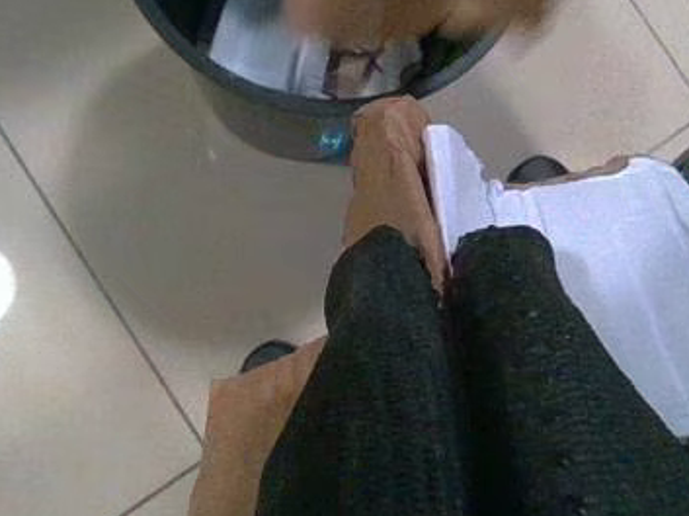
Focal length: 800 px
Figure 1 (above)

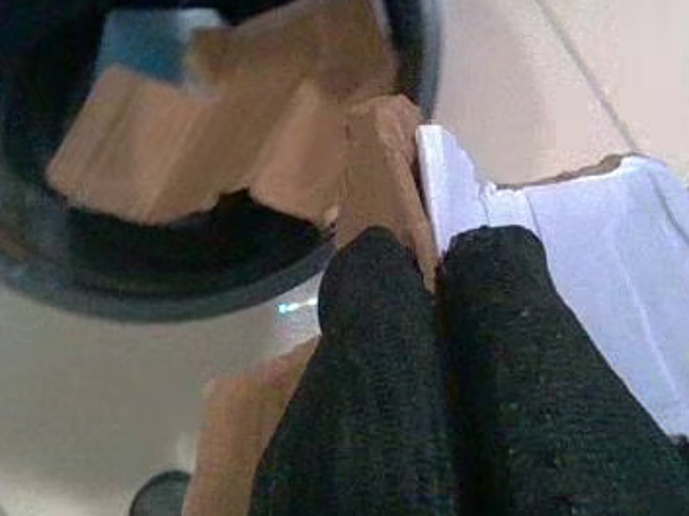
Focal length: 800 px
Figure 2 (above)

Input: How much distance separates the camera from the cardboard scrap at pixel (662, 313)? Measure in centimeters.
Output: About 11.3 centimetres.
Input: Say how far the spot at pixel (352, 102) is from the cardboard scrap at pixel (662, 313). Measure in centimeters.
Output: Close to 33.4 centimetres.
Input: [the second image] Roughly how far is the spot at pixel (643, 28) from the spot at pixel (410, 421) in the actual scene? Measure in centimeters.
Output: roughly 68.7 centimetres
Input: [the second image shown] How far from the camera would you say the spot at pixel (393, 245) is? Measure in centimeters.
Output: That's 9.3 centimetres.
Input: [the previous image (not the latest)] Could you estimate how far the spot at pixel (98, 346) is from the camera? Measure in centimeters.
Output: Roughly 68.3 centimetres from the viewpoint.
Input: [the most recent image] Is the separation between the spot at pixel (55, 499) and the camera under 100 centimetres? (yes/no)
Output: yes
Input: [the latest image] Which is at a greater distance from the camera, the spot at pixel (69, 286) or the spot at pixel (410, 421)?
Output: The spot at pixel (69, 286) is further away.
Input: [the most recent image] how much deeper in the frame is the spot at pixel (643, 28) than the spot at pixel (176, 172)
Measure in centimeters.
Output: About 16.4 centimetres further away.
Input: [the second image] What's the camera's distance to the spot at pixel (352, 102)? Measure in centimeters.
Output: 43.2 centimetres or so.
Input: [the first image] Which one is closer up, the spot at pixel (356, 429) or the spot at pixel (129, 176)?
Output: The spot at pixel (356, 429) is closer to the camera.
